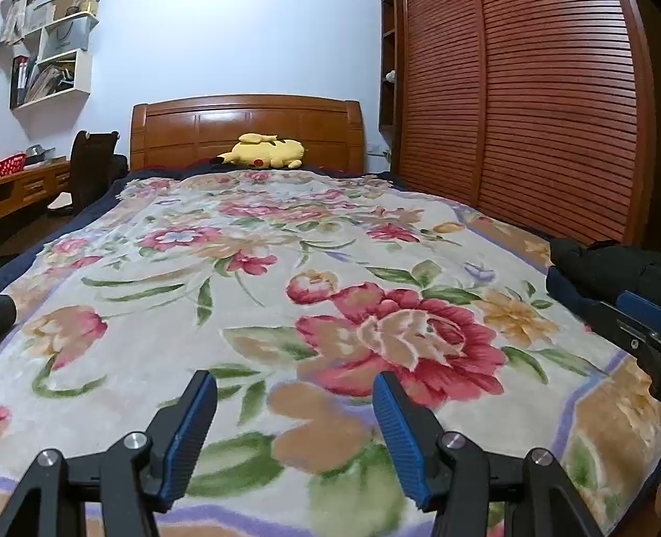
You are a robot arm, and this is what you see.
> Give an estimate of the distance between point x=316, y=52 and point x=369, y=175. Measure in cm. A rough figure will do. Reply in plain English.
My estimate is 93 centimeters.
> Camera-to-point x=499, y=210 range? Measure in cm. A rough figure will do. Reply in plain English.
106 centimeters.
> What's the distance to point x=316, y=52 from the camera position? Measure in cm. A rough figure will do. Reply in plain English.
Estimated at 179 centimeters.
> Say which is nearer to the lens: point x=356, y=445 or point x=369, y=175. Reply in plain English.
Going with point x=356, y=445.
> How far does point x=361, y=531 lie from the point of view of this shot? Measure in cm. A rough figure will do. Reply in plain English.
14 centimeters from the camera.
> Quick sanity check: point x=340, y=494 more than 40 centimeters out from the camera?
no
> Give me the range from the camera to point x=387, y=64. Measure in cm. A rough figure will do. Reply in plain English.
189 centimeters.
